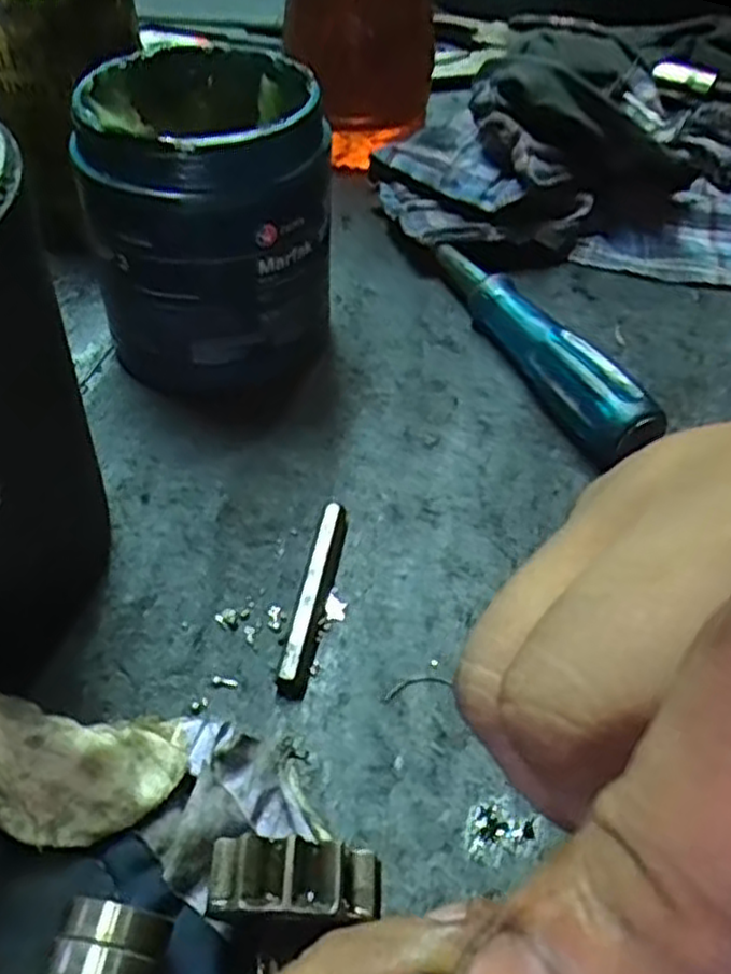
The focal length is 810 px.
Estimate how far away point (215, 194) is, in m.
0.267
